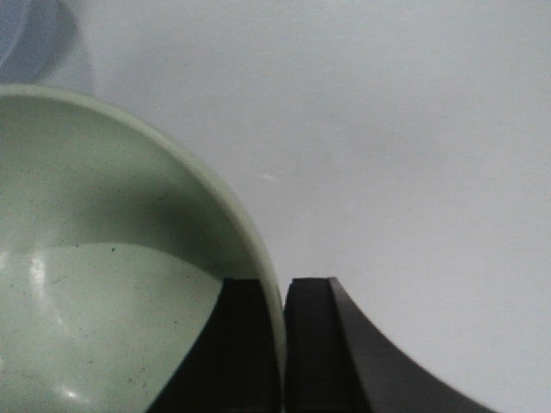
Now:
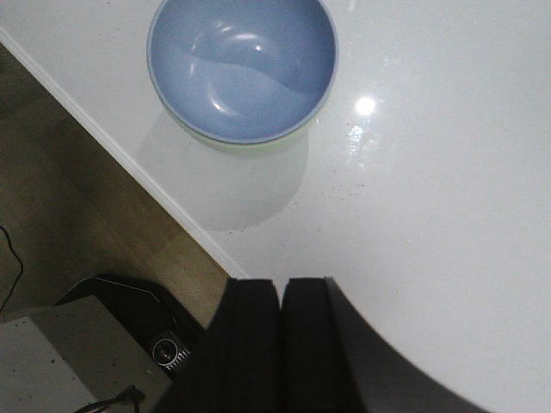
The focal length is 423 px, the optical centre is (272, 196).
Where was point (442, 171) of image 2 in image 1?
[381, 307]
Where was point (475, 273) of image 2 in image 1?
out of view
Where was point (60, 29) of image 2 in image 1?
out of view
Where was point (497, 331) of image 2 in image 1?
out of view
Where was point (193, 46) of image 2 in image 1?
out of view
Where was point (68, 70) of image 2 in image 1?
out of view
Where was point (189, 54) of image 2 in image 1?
out of view
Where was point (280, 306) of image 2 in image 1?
on the gripper
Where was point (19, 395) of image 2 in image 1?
out of view
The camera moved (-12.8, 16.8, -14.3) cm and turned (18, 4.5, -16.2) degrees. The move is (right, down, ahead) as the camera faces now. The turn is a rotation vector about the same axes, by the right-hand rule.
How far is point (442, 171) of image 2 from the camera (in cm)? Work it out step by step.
Match in image 1: (381, 307)
Lens distortion: small
Without the rotation = (381, 307) rotated by (-18, -4.5, 16.2) degrees = (300, 490)
Shift in y = 490 − 171 = 319 px
Pixels from centre = 490 − 196 = 294 px
Depth = (focal length × move down − pixels from centre × move ahead) / shift = (423 × 16.8 − 294 × (-14.3)) / 319 = (7106.4 − (-4204.2)) / 319 = 11310.6 / 319 = 35.5 cm
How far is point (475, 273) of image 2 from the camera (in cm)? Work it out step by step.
Match in image 1: out of view, so can't triangulate
Depth ≈ 32.8 cm
